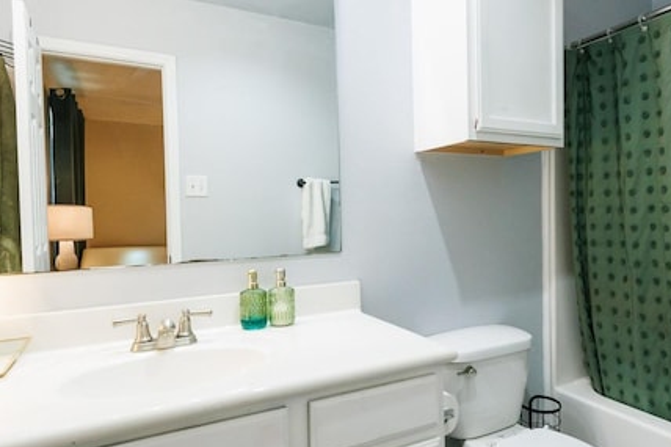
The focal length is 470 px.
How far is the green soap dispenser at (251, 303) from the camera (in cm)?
134.2
